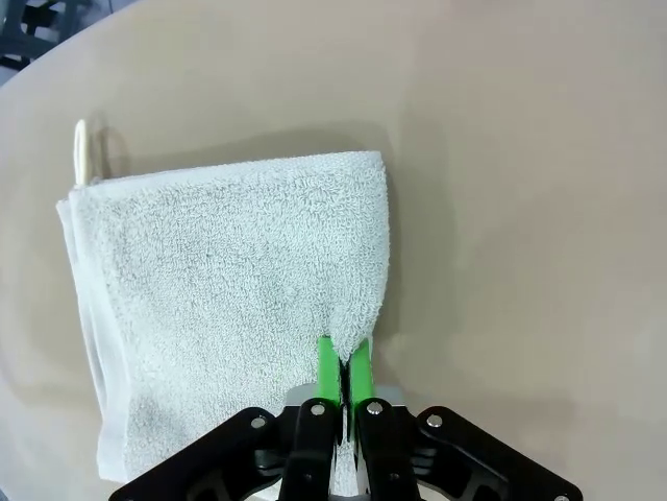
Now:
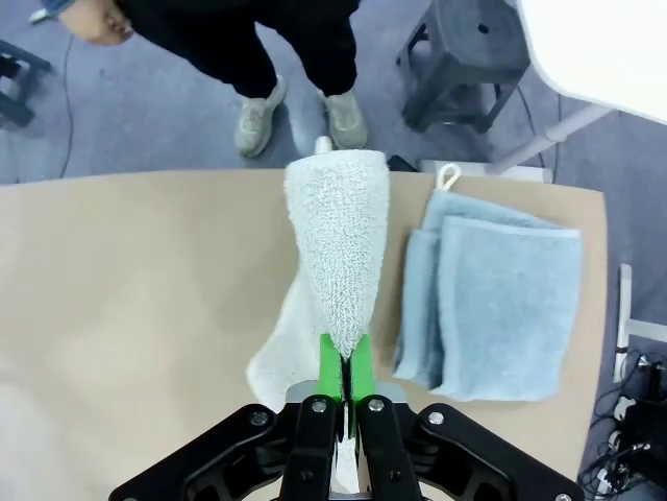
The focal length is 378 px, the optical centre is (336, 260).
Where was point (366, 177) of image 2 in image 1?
moved
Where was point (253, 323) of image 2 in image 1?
[618, 234]
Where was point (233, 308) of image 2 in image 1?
[581, 203]
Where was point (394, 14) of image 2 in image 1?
out of view
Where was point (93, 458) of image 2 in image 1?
out of view
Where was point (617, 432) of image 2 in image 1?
out of view
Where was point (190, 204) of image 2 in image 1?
out of view
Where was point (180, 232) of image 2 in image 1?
[431, 34]
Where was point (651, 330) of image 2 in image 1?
out of view
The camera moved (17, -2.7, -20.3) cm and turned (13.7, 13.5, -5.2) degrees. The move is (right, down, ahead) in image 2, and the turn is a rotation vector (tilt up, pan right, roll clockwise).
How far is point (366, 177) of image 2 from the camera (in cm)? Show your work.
In image 1: it moved, so can't triangulate
Estimated depth ≈ 14.9 cm
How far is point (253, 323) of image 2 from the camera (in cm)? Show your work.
In image 1: (618, 234)
Lens distortion: too large to triangulate
Estimated depth ≈ 36.0 cm
